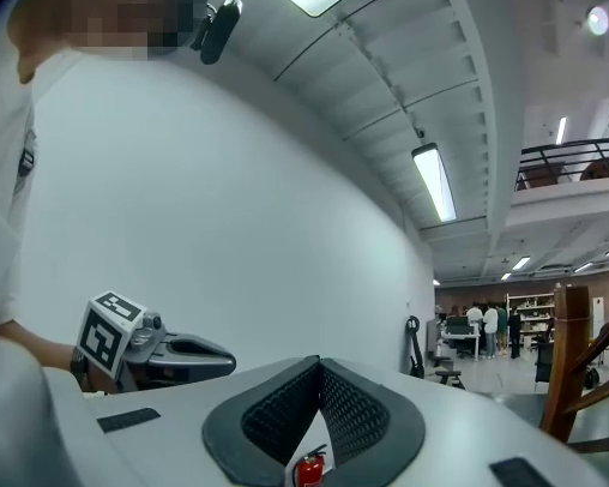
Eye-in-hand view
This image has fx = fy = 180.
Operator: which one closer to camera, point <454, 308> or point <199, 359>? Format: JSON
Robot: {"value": "point <199, 359>"}
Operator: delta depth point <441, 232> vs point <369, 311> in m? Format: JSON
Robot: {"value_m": 1.36}
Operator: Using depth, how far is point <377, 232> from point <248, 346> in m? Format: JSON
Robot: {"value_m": 1.37}
